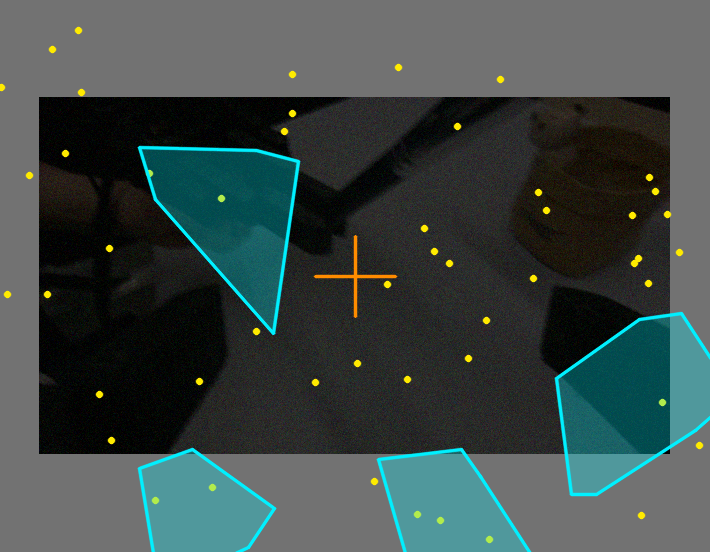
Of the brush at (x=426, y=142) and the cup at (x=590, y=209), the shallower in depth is the brush.
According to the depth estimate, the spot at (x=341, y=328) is 0.24 metres from the camera.
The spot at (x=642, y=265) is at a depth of 0.23 metres.
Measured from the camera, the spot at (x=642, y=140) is 0.21 metres away.
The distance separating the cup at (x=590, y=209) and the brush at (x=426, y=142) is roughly 0.15 metres.
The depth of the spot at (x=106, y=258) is 0.24 metres.
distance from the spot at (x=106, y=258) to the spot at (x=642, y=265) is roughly 0.40 metres
